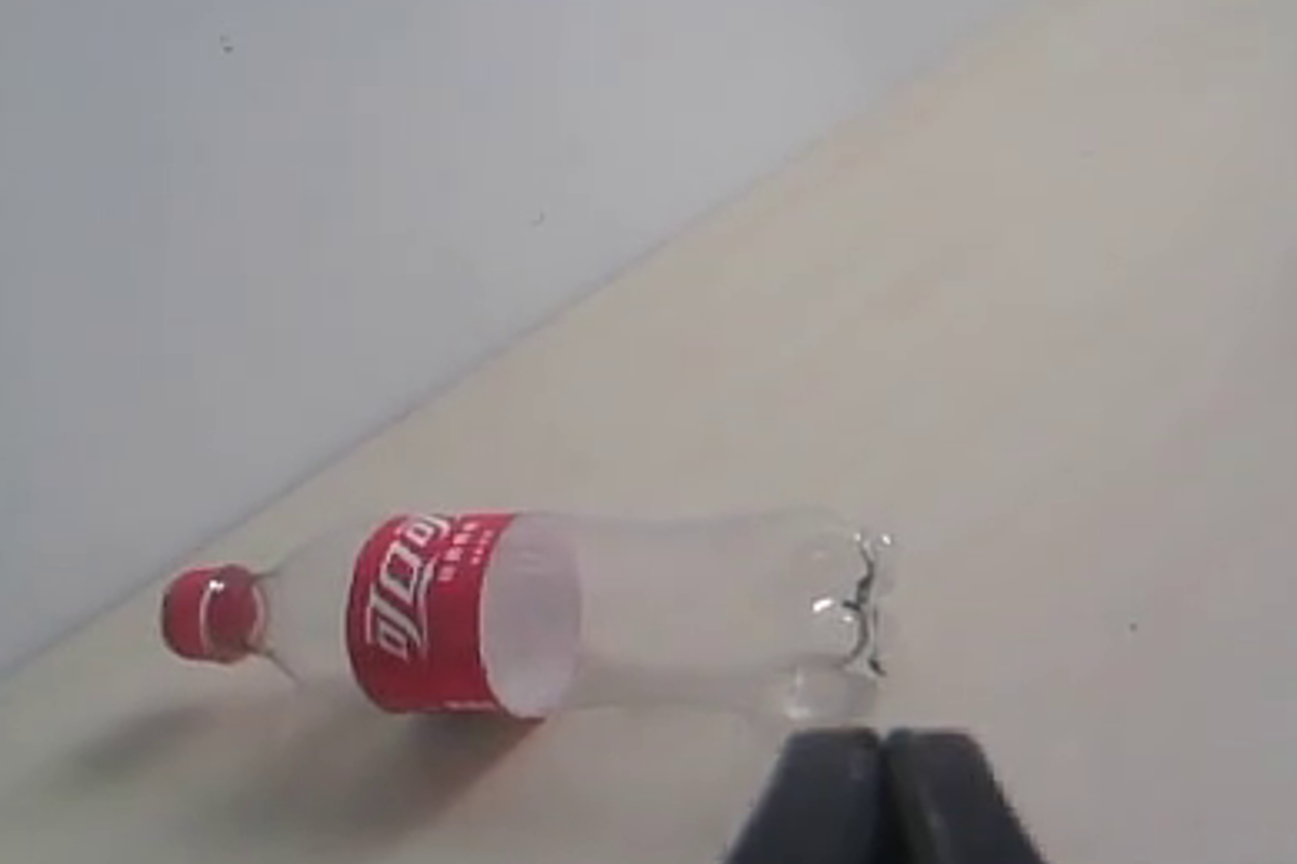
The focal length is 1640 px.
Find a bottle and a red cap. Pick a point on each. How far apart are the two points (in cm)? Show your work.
Bottle: at (528, 618), depth ≈ 50.1 cm
Red cap: at (208, 605), depth ≈ 53.2 cm
Gap across the image ≈ 10.9 cm
Depth gap = 53.2 − 50.1 = 3.1 cm
Total distance = √(gap across the image² + depth gap²) = √(10.9² + 3.1²) = 11.3 cm
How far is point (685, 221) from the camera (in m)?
0.779
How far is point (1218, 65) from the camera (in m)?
0.797
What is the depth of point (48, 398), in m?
0.584
